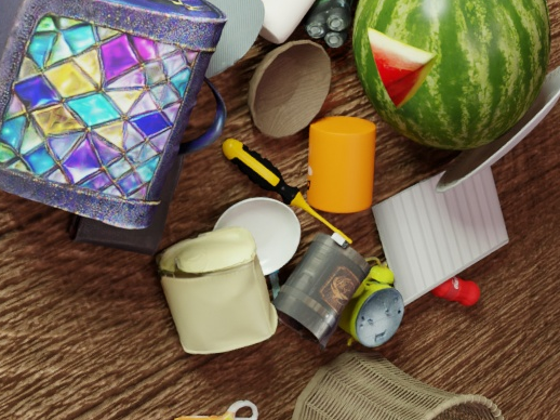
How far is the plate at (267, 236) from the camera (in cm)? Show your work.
Endpoints: (231, 205), (291, 259)
Real size ~ 9.2 cm
Size in pixels = sqrt((291 - 231)**2 + (259 - 205)**2) = 81 px
Focal length ~ 990 px
Distance from the camera = focal length * real size / size in pixels = 990 * 9.2 / 81 = 112.4 cm
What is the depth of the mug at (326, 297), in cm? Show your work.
Endpoints: (349, 245), (294, 328)
Real size ~ 12.1 cm
Size in pixels = sqrt((349 - 294)**2 + (328 - 245)**2) = 100 px
Distance from the camera = focal length * real size / size in pixels = 990 * 12.1 / 100 = 119.8 cm
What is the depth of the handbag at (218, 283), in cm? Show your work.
Endpoints: (200, 233), (236, 349)
Real size ~ 13.3 cm
Size in pixels = sqrt((236 - 200)**2 + (349 - 233)**2) = 121 px
Distance from the camera = focal length * real size / size in pixels = 990 * 13.3 / 121 = 108.8 cm
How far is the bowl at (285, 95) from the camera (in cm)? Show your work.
Endpoints: (290, 41), (290, 135)
Real size ~ 10.5 cm
Size in pixels = 135 - 41 = 94 px
Distance from the camera = focal length * real size / size in pixels = 990 * 10.5 / 94 = 110.6 cm
